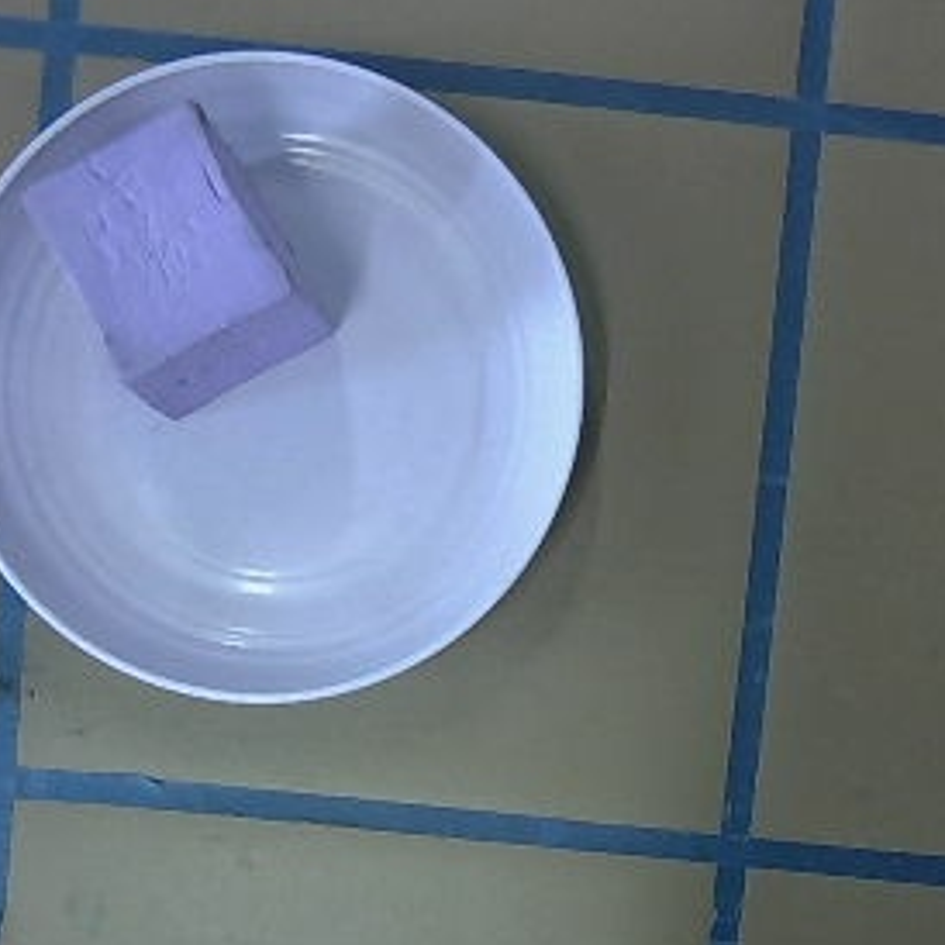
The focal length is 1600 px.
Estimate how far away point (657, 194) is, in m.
0.515
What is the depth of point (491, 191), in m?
0.495
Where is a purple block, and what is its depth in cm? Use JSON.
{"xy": [160, 236], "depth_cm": 45.1}
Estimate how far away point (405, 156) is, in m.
0.501
